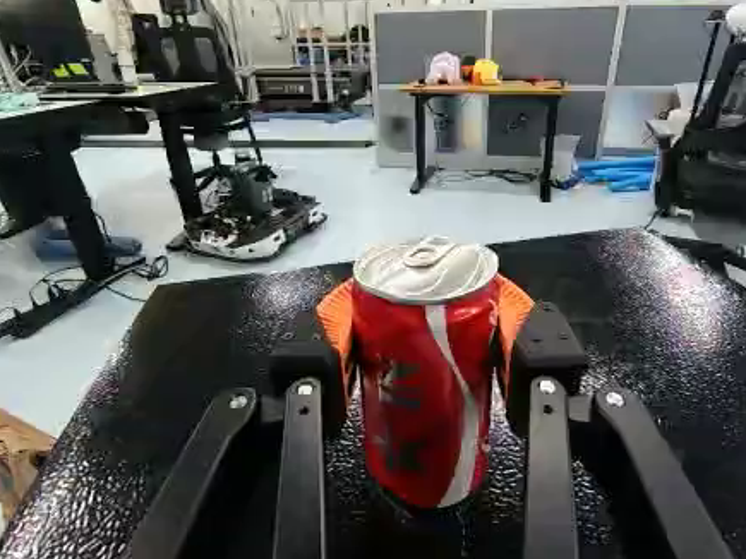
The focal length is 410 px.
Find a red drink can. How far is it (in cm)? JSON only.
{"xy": [424, 395], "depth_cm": 14.8}
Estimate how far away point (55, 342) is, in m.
1.492
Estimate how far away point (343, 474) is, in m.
0.191
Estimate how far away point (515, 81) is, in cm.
276.6
